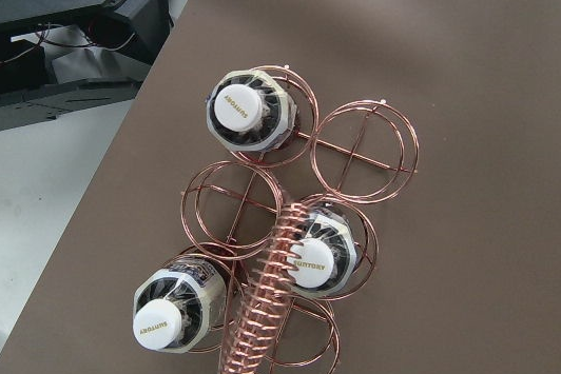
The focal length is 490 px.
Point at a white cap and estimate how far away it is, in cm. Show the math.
Pixel: (158, 320)
Edges: (139, 342), (175, 306)
Size in the image = sqrt((175 - 139)**2 + (342 - 306)**2) = 51 px
Physical size ~ 3.2 cm
Depth = focal length * physical size / size in the image = 490 * 3.2 / 51 = 30.7 cm
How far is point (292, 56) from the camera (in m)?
0.528
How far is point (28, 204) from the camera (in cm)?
67.0
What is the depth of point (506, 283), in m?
0.503
